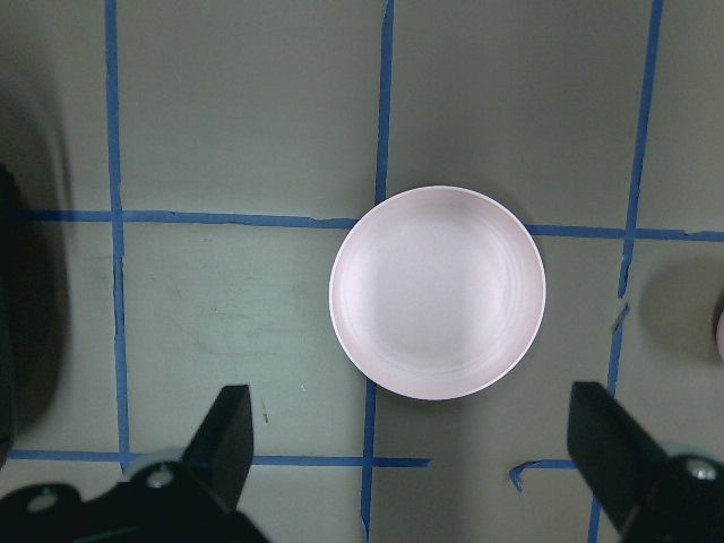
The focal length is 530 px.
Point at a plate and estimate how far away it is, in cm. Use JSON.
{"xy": [438, 277], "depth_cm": 50.0}
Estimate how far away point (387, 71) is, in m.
0.47
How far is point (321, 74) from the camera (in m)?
0.47
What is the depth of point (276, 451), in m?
0.52
